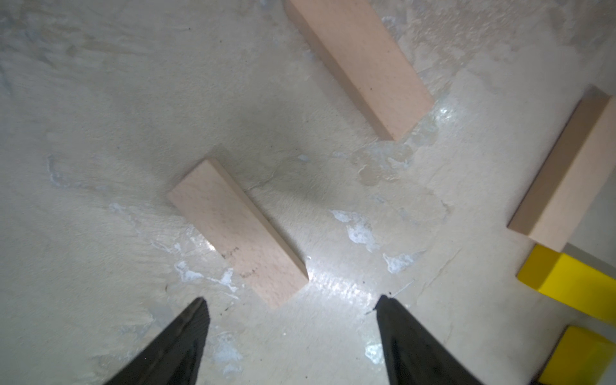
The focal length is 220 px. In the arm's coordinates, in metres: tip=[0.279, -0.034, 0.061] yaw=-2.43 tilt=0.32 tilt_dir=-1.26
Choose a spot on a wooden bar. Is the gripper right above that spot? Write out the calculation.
Wooden bar: at (343, 29)
Going straight down, the gripper lands at: (293, 268)
Offset right in the picture ≈ 0.026 m
Offset up in the picture ≈ 0.120 m
Picture right, in the arm's axes = (cos(yaw), sin(yaw)) = (cos(-2.43), sin(-2.43)) = (-0.757, -0.653)
Picture up, in the arm's axes = (-sin(yaw), cos(yaw)) = (0.653, -0.757)
Move = offset right × picture right + offset up × picture up = 0.026 × (-0.757, -0.653) + 0.120 × (0.653, -0.757) = (0.059, -0.108) m
New position = tip + move = (0.279, -0.034) + (0.059, -0.108) = (0.338, -0.142) m
Length of the move = √(0.059² + (-0.108)²) = 0.123 m
Lined up (within 0.02 m)? 0.123 ≥ 0.02, so no
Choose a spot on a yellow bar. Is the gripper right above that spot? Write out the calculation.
Yellow bar: at (552, 271)
Going straight down, the gripper lands at: (293, 268)
Offset right in the picture ≈ 0.175 m
Offset up in the picture ≈ -0.012 m
Picture right, in the arm's axes = (cos(yaw), sin(yaw)) = (cos(-2.43), sin(-2.43)) = (-0.757, -0.653)
Picture up, in the arm's axes = (-sin(yaw), cos(yaw)) = (0.653, -0.757)
Move = offset right × picture right + offset up × picture up = 0.175 × (-0.757, -0.653) + (-0.012) × (0.653, -0.757) = (-0.140, -0.105) m
New position = tip + move = (0.279, -0.034) + (-0.140, -0.105) = (0.139, -0.139) m
Length of the move = √((-0.140)² + (-0.105)²) = 0.175 m
Lined up (within 0.02 m)? 0.175 ≥ 0.02, so no
